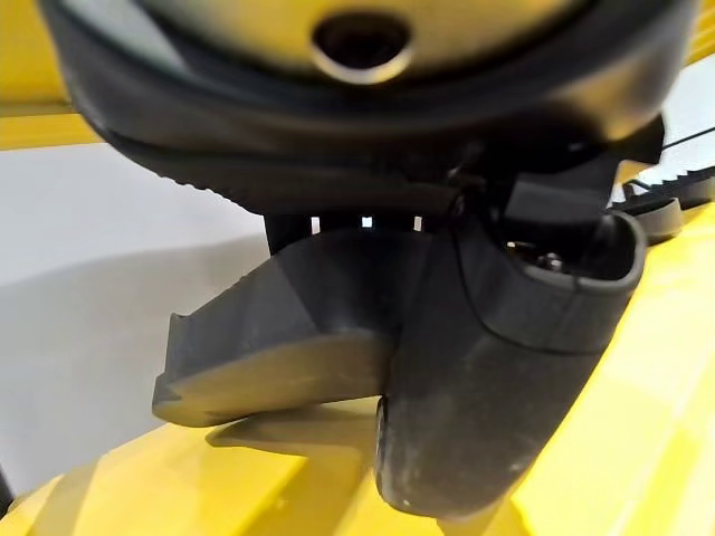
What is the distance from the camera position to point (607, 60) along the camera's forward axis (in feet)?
0.14

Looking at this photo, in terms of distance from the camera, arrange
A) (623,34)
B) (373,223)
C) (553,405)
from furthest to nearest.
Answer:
(373,223) → (553,405) → (623,34)

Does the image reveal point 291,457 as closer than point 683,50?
No

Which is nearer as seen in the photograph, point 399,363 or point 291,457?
point 399,363

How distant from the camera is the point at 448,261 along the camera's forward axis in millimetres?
62

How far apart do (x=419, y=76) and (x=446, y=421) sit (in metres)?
0.06

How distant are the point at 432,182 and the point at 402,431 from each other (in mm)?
54

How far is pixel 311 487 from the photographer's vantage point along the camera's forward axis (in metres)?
0.12

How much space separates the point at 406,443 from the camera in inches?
3.03

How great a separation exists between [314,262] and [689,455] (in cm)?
14.1

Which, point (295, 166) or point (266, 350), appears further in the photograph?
point (266, 350)

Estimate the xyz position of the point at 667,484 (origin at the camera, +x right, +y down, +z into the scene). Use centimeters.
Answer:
(9.5, 6.6, 10.9)

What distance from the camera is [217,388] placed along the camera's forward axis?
12.0 cm

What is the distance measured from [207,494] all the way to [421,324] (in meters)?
0.12

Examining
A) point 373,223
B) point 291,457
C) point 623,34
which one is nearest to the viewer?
point 623,34

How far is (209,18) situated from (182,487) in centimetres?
15.4

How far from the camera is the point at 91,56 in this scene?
4.7 centimetres

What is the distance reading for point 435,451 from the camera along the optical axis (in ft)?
0.24

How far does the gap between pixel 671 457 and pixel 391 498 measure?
101 mm

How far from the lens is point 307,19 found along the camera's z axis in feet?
0.14

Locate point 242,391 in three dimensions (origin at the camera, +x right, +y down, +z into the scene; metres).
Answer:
(-0.046, 0.039, 0.120)

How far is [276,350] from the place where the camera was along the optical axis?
89 millimetres

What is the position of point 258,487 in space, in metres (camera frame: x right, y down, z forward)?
(-0.042, 0.076, 0.125)
